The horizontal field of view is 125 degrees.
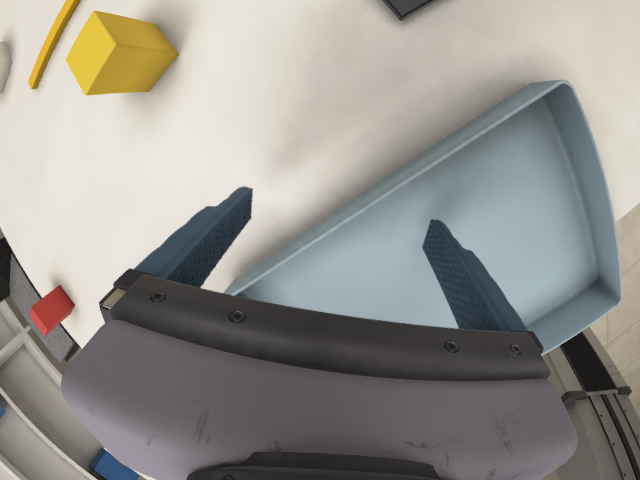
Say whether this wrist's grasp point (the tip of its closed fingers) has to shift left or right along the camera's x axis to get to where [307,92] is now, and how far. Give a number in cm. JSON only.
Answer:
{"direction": "left", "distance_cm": 2.4}

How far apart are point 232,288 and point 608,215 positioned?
330 millimetres

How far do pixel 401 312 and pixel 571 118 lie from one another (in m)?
0.23

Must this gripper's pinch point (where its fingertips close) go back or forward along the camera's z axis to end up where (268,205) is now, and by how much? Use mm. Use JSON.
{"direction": "forward", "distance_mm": 44}

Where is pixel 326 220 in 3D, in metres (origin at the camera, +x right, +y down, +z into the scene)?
(0.005, -0.015, 0.226)

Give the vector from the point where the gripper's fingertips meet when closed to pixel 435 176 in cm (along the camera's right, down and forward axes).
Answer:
(7.5, -3.4, 0.6)

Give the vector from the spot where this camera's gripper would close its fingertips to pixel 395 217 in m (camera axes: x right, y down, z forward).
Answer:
(0.047, -0.003, 0.025)

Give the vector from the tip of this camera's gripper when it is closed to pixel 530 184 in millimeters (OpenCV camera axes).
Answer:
(161, -31, -10)

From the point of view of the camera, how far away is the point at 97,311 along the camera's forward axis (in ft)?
1.26

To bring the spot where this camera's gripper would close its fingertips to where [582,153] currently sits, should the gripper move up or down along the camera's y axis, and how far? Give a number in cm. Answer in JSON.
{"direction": "up", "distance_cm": 5.0}

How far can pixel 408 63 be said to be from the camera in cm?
18.3

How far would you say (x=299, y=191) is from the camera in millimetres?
241

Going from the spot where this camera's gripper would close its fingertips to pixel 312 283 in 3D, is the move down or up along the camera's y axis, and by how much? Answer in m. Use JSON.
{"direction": "down", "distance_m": 0.057}

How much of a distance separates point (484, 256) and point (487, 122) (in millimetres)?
123

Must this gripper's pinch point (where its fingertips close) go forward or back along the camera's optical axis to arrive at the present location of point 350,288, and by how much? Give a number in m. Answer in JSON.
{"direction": "forward", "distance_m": 0.061}

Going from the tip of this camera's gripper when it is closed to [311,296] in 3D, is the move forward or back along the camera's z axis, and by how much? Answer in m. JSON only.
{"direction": "forward", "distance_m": 0.073}

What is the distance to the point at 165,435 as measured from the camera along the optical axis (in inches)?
1.57

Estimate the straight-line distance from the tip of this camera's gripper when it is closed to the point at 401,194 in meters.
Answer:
0.06

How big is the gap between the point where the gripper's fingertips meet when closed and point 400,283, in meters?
0.09

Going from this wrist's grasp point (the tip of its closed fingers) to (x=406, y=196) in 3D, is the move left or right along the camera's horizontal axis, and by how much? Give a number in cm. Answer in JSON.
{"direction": "right", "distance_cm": 5.4}
